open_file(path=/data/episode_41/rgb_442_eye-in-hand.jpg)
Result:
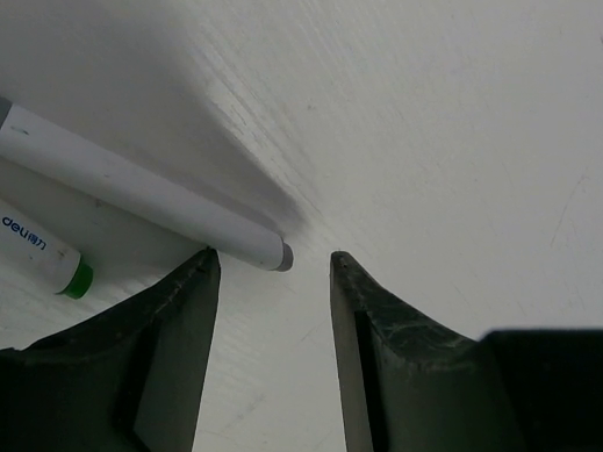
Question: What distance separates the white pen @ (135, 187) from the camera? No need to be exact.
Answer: Around 123 mm.

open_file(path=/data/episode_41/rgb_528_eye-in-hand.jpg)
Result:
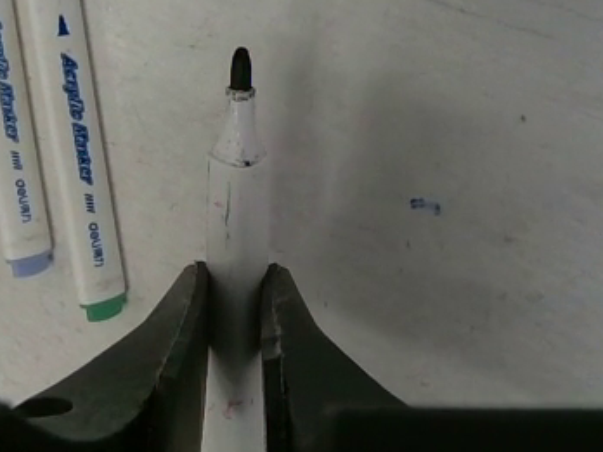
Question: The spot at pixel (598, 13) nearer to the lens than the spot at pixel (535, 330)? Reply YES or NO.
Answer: YES

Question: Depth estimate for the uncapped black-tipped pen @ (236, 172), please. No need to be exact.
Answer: I'd estimate 125 mm.

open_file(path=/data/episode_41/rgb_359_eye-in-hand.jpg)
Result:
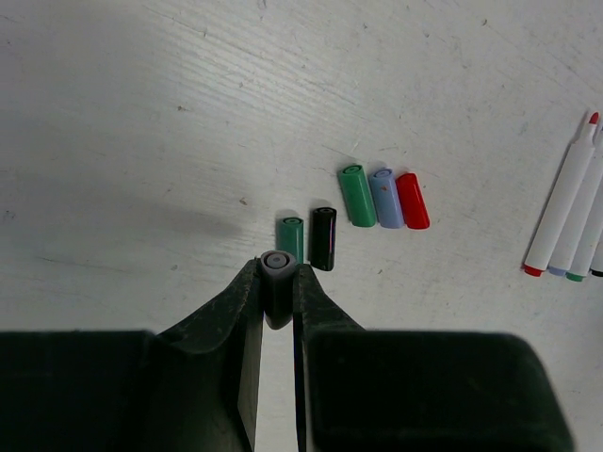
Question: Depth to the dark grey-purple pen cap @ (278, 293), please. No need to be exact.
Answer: I'd estimate 133 mm.

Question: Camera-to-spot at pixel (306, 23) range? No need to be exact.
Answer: Close to 149 mm.

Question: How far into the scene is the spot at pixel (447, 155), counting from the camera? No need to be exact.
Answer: Its depth is about 202 mm.

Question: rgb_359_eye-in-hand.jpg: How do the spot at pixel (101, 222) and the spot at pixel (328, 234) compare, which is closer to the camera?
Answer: The spot at pixel (101, 222) is in front.

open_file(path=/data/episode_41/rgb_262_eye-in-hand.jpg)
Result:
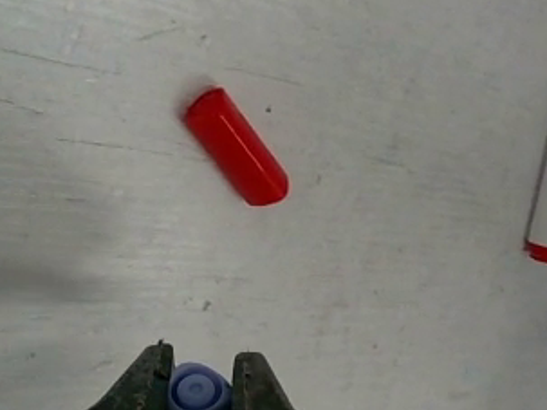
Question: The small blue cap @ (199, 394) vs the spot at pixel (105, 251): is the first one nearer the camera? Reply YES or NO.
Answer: YES

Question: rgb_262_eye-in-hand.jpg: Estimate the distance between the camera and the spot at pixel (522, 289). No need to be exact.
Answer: That's 265 mm.

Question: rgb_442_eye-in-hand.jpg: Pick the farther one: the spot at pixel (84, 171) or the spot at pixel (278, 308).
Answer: The spot at pixel (278, 308) sits farther back.

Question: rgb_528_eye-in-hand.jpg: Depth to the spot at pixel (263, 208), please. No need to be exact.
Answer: It's 132 mm away.

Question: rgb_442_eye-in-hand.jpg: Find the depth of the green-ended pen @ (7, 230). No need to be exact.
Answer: I'd estimate 109 mm.

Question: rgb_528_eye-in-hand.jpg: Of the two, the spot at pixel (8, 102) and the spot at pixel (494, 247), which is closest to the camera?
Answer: The spot at pixel (494, 247) is nearer the lens.

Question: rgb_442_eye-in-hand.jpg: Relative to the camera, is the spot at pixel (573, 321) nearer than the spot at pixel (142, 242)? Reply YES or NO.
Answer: NO

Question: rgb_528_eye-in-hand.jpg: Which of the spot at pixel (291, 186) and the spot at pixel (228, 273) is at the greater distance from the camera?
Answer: The spot at pixel (291, 186) is deeper.

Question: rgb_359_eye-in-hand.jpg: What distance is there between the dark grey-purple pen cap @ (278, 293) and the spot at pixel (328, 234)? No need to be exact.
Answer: I'd say 57 mm.

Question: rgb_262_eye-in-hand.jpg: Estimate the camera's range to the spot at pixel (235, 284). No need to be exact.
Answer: That's 193 mm.

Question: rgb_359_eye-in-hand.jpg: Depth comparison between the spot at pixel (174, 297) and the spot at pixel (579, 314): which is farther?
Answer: The spot at pixel (579, 314), I'd say.

